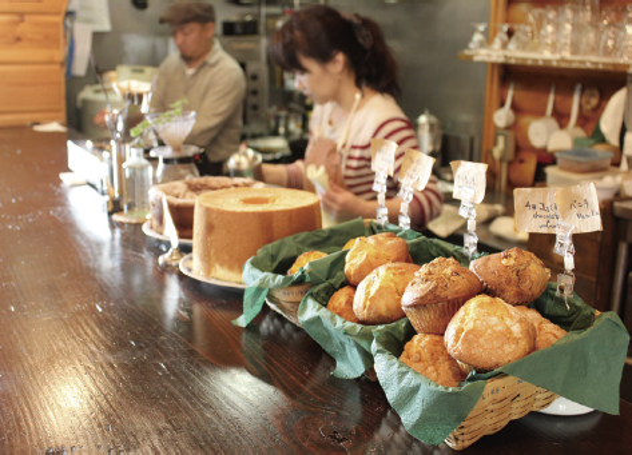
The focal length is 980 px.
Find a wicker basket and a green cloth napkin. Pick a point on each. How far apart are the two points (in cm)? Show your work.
Wicker basket: pixel (499, 408), depth ≈ 86.0 cm
Green cloth napkin: pixel (543, 368), depth ≈ 85.8 cm
Difference across the image ≈ 5.2 cm
Depth difference = 86.0 − 85.8 = 0.2 cm
Distance = √(difference across the image² + depth difference²) = √(5.2² + 0.2²) = 5.2 cm
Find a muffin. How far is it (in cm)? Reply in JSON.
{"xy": [489, 334], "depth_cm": 86.4}
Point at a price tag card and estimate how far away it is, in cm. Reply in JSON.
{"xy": [557, 208], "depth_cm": 94.6}
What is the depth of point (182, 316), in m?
1.163
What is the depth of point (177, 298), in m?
1.227
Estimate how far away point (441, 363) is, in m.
0.896
